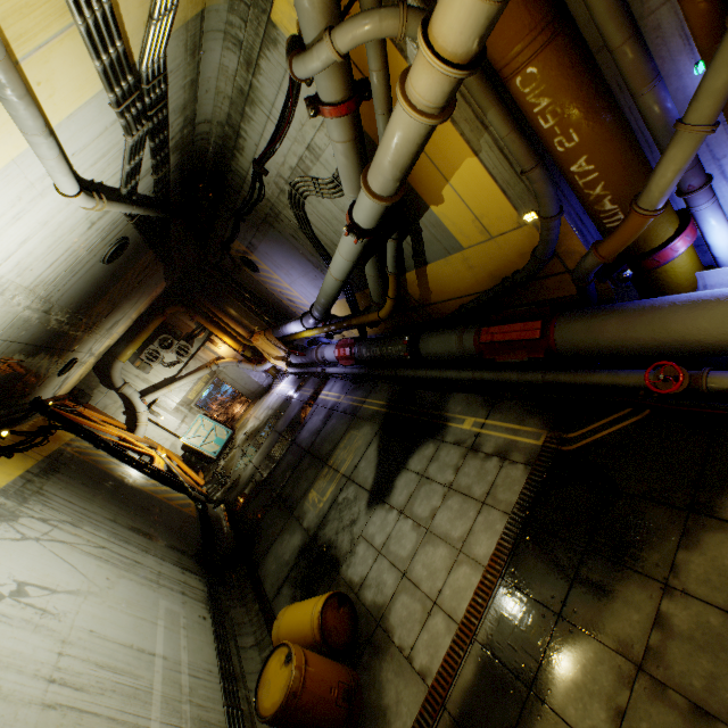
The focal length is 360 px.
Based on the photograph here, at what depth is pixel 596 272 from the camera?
16.5 ft

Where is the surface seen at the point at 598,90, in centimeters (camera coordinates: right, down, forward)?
(242, -282, 375)

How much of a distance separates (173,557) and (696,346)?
10.4m

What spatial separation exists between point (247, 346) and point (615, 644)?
62.2 feet

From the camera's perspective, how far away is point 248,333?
19.6m

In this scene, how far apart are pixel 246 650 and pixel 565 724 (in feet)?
19.0

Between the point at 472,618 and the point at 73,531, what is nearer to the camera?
the point at 472,618

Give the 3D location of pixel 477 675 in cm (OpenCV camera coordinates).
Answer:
(126, 345, 404)

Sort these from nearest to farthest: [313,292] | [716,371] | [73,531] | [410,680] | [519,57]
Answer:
[519,57] < [716,371] < [410,680] < [73,531] < [313,292]

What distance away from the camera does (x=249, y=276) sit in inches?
594

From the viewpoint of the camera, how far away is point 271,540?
9312 mm

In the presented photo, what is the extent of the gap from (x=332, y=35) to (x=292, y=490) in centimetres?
961

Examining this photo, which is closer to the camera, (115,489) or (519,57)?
(519,57)

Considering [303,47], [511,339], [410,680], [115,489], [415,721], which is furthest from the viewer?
[115,489]

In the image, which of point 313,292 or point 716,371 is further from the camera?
point 313,292

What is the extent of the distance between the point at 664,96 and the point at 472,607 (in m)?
5.96

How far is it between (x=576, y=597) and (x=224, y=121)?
384 inches

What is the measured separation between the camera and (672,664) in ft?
9.97

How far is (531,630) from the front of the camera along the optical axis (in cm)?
393

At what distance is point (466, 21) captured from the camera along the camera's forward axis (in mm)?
2838

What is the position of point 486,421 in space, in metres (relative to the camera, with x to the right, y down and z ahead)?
(2.14, 1.01, 6.38)

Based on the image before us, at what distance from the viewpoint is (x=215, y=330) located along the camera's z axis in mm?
19125

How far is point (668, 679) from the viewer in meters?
3.01
